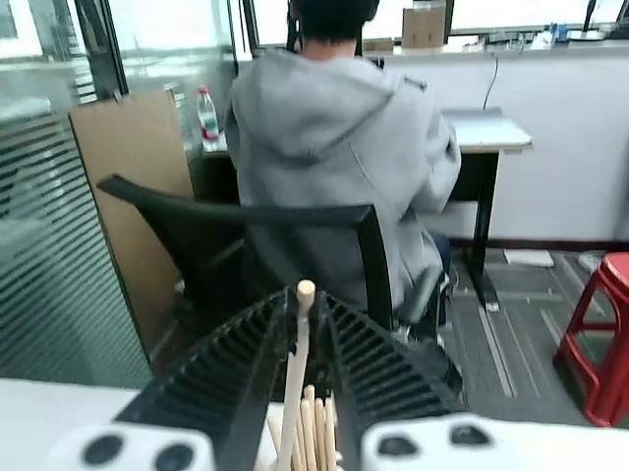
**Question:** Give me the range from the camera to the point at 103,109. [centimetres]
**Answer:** around 109.7 centimetres

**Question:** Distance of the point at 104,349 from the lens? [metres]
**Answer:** around 1.112 metres

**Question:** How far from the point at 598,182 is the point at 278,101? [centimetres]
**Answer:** around 187.7 centimetres

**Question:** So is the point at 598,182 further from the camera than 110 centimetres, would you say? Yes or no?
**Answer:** yes

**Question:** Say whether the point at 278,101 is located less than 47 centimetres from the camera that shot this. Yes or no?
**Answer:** no

